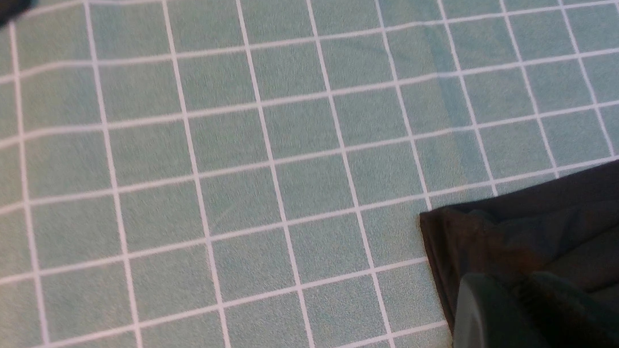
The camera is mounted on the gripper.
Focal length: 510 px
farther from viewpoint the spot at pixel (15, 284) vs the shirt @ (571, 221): shirt @ (571, 221)
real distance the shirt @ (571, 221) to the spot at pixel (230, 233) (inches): 8.6
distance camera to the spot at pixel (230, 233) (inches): 12.1
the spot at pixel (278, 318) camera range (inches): 11.8
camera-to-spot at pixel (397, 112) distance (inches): 13.5
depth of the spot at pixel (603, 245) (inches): 12.6
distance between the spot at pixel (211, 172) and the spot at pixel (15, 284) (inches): 4.9
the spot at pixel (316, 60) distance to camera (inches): 13.5
